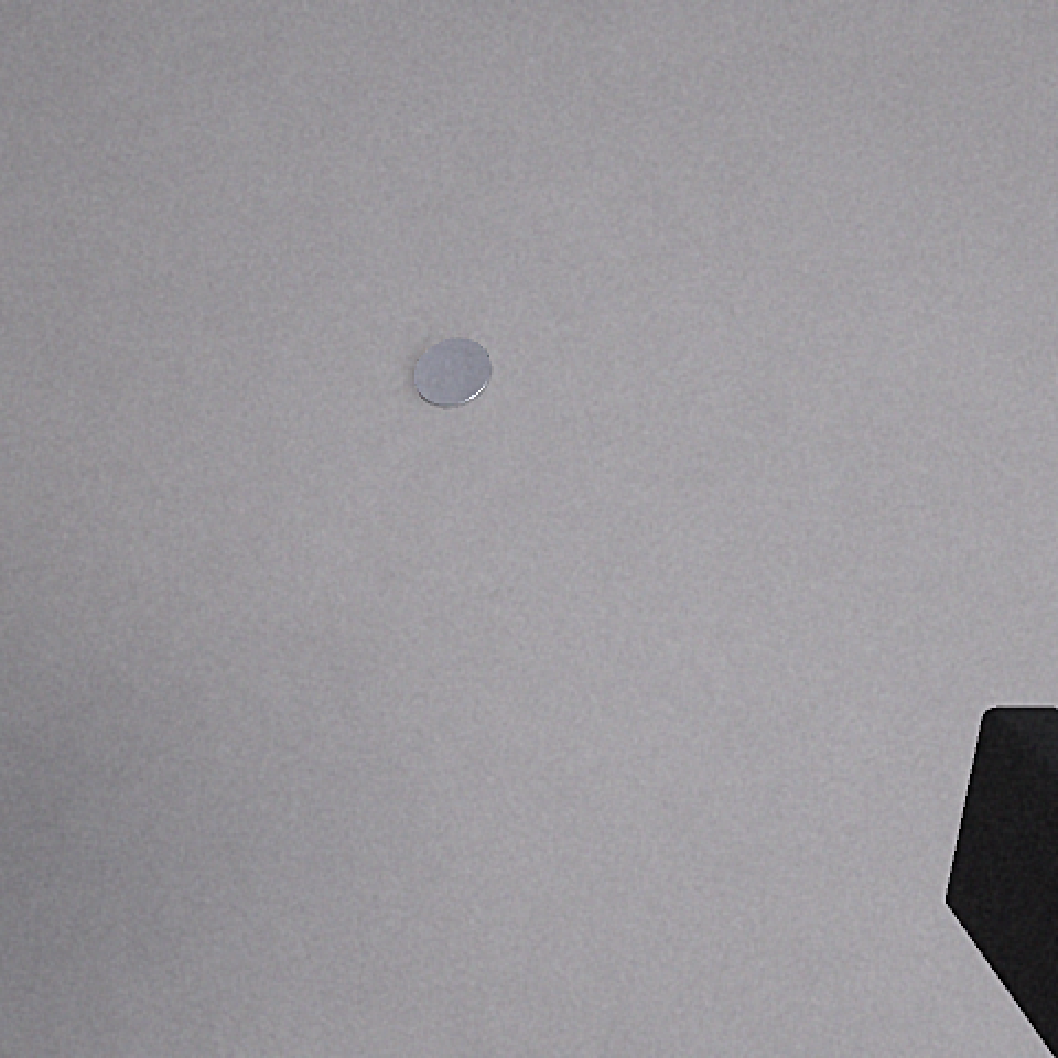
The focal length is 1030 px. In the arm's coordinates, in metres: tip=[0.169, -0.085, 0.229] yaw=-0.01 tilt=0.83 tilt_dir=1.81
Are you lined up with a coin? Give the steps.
Coin: pixel (452, 373)
Going straight down, the gripper lands at: (623, 937)
Offset right in the picture ≈ -0.033 m
Offset up in the picture ≈ 0.149 m
Picture right, in the arm's axes = (cos(yaw), sin(yaw)) = (cos(-0.01), sin(-0.01)) = (1.000, -0.010)
Picture up, in the arm's axes = (-sin(yaw), cos(yaw)) = (0.010, 1.000)
Move = offset right × picture right + offset up × picture up = -0.033 × (1.000, -0.010) + 0.149 × (0.010, 1.000) = (-0.032, 0.149) m
Goal = tip + move = (0.169, -0.085) + (-0.032, 0.149) = (0.137, 0.064) m
Length of the move = √((-0.032)² + 0.149²) = 0.152 m
Lined up (within 0.02 m)? 0.152 ≥ 0.02, so no
